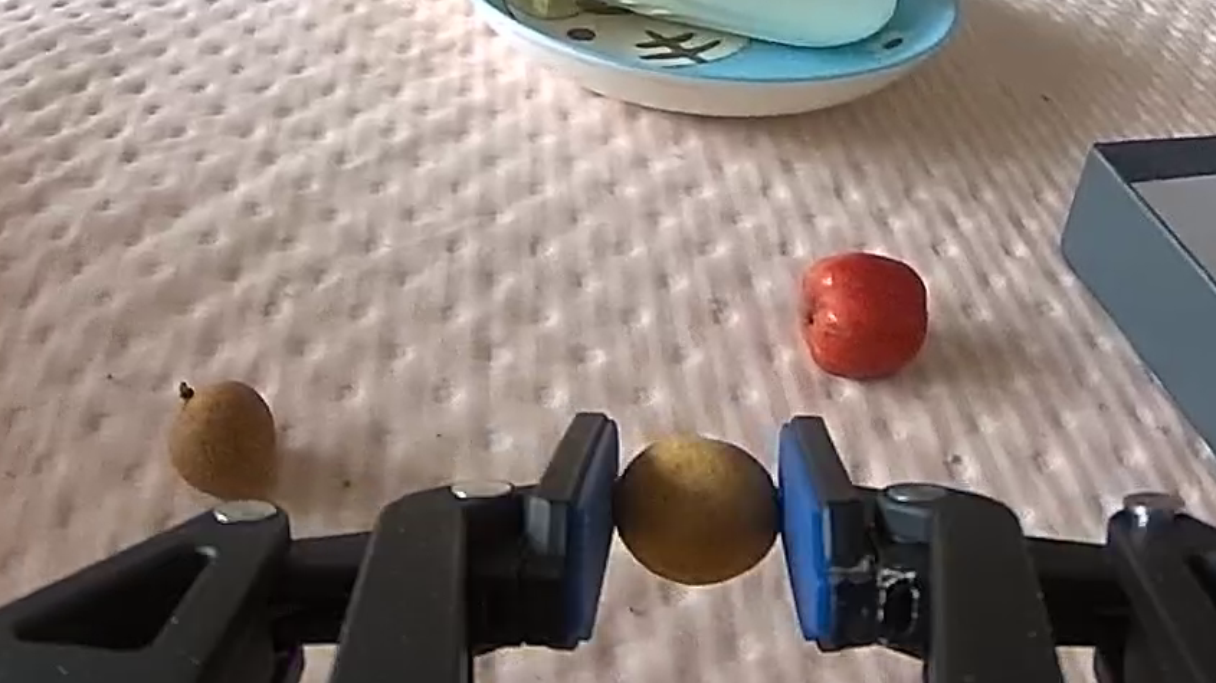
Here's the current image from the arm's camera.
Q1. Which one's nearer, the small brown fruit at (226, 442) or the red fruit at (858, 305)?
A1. The small brown fruit

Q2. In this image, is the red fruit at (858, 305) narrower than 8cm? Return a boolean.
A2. True

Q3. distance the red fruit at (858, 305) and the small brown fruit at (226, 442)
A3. 15.7cm

